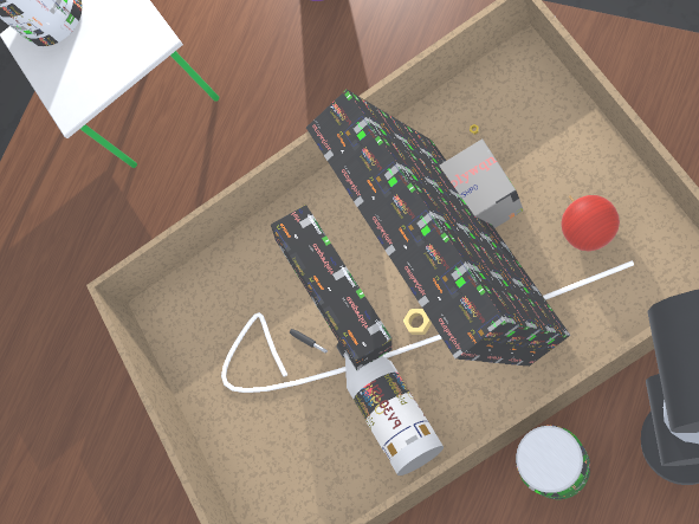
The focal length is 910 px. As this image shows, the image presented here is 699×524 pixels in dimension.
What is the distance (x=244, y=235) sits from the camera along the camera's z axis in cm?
109.3

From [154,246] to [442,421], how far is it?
0.381 meters

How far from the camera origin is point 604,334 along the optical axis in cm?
93.1

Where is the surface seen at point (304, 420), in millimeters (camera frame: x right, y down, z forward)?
(-50, 175, 1003)

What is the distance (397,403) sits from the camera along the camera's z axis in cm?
92.3

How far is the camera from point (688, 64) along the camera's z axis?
99.1 centimetres

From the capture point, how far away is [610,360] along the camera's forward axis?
2.794 ft

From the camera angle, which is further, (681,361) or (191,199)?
(191,199)

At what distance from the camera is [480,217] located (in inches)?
37.60

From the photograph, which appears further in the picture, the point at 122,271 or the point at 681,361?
the point at 122,271

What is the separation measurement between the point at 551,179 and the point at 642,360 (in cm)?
22.2

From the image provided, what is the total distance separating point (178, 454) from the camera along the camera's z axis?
3.163 feet

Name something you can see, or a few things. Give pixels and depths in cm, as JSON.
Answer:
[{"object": "bottle", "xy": [392, 414], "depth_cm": 91.8}, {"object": "box", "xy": [331, 288], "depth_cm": 93.3}, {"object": "nut", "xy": [412, 316], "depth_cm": 99.1}]

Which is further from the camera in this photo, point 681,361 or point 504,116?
point 504,116

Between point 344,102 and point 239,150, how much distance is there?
0.292 metres

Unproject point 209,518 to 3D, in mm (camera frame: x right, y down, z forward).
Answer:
(-143, 263, 935)

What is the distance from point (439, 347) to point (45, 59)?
56.6 centimetres

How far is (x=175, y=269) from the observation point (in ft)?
3.634
